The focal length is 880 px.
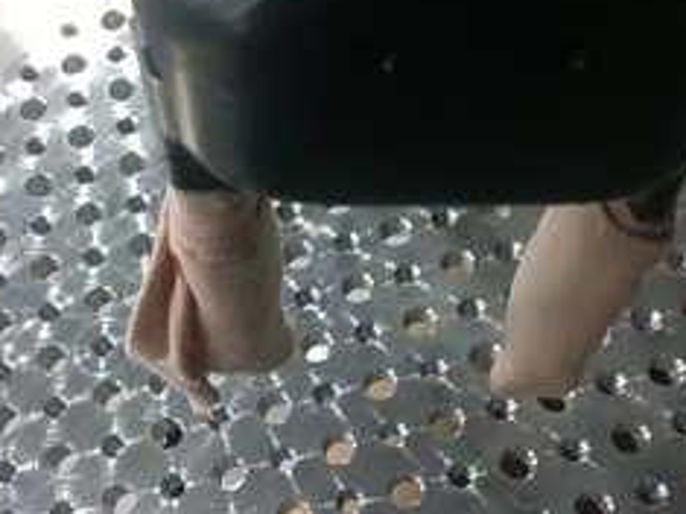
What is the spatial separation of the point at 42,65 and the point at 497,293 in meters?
0.164

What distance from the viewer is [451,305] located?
9.36 inches

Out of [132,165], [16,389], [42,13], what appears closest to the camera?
[16,389]

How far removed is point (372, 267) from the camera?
246 millimetres

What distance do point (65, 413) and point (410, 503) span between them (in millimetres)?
94

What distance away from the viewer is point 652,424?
21.9cm

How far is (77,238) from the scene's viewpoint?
0.851 ft

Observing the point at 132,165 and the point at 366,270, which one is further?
the point at 132,165

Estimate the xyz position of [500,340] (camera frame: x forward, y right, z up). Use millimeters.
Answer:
(232, 41, -22)

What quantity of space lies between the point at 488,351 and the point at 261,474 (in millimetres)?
67

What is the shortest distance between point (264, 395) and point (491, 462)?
0.200 ft

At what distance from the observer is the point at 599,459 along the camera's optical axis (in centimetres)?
21.6

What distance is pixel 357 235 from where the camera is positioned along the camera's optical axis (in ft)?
0.821

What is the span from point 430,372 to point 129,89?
13.4 centimetres

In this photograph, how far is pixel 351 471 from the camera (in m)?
0.220

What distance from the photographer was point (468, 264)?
0.799 ft

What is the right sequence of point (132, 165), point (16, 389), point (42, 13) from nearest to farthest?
point (16, 389), point (132, 165), point (42, 13)

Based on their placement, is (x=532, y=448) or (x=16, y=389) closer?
(x=532, y=448)

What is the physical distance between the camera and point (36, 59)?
0.290 m

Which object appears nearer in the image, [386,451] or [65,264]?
[386,451]

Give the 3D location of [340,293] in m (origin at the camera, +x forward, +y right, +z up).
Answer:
(0.243, -0.001, -0.010)

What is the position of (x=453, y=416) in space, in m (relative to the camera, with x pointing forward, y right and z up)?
(0.225, 0.028, -0.041)

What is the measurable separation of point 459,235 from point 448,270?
11 millimetres
